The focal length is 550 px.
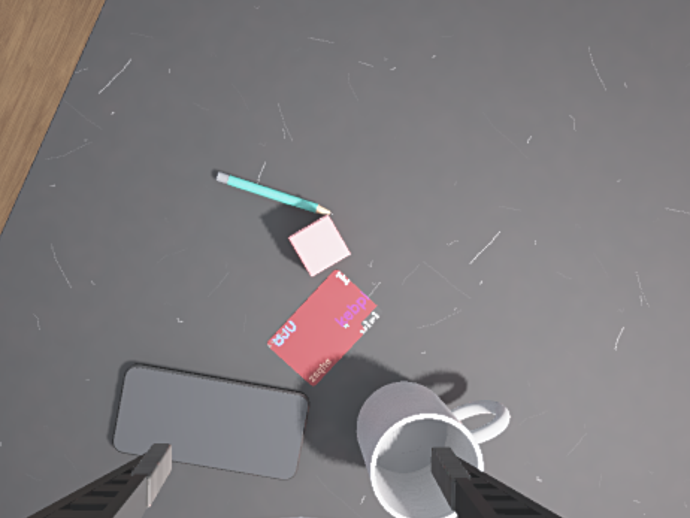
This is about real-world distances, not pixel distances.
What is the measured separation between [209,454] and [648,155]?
0.444 m

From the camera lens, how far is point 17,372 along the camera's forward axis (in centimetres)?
43.4

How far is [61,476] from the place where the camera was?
0.442 metres

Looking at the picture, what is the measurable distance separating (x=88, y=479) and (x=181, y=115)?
310mm

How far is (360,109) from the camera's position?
0.451 meters

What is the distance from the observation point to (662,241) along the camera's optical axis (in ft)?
1.587

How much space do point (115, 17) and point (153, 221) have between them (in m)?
0.167

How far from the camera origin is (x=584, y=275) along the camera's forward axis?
478 millimetres

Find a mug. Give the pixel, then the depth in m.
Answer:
(414,445), 0.467 m

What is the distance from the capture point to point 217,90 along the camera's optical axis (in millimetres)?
438

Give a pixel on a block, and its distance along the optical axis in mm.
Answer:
[318,245], 419 mm

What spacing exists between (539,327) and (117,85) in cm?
40.4

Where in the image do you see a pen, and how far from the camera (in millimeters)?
(271, 193), 440 millimeters

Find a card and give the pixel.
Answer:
(324, 327)

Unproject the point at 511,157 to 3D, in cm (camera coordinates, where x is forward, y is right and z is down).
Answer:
(46.6, 13.9, -8.5)

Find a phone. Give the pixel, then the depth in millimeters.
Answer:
(212, 421), 445 millimeters

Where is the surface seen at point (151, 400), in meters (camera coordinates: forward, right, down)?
(0.438, -0.157, 0.115)

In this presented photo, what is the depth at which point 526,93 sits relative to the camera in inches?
18.29

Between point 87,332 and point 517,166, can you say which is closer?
point 87,332

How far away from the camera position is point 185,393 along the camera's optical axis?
441 millimetres
